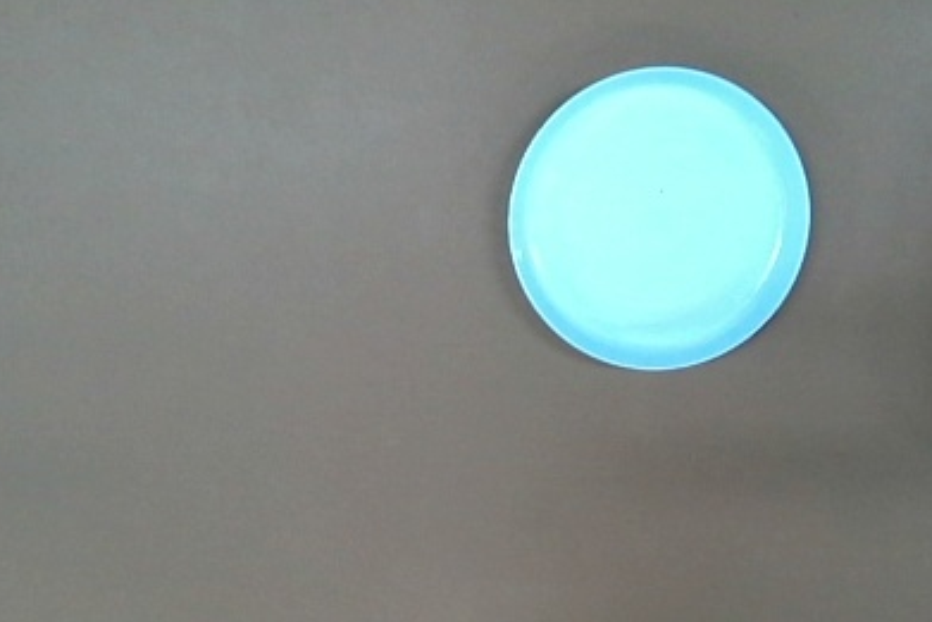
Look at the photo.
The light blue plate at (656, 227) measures 18.5cm across.
